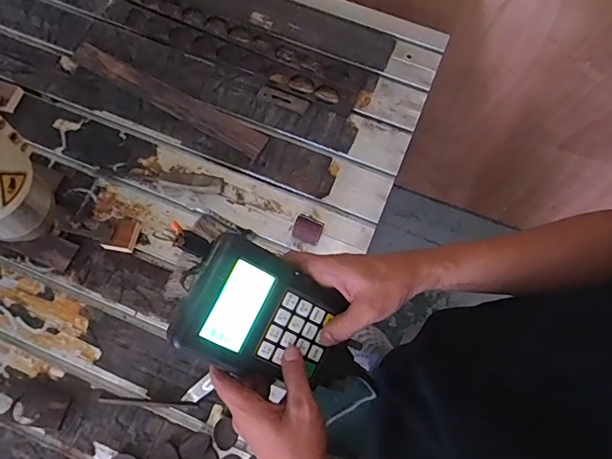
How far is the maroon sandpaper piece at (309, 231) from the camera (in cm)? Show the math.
Edge pixels: (293, 223), (320, 236)
True size ≈ 5.0 cm
Size in pixels = √((320 - 293)² + (236 - 223)²) = 30 px
Focal length ≈ 470 px
Depth = focal length · true size / size in pixels = 470 · 5.0 / 30 = 78.3 cm
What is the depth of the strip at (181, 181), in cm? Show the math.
Edge pixels: (127, 176), (224, 186)
True size ≈ 16.8 cm
Size in pixels = √((224 - 127)² + (186 - 176)²) = 98 px
Depth = focal length · true size / size in pixels = 470 · 16.8 / 98 = 80.6 cm
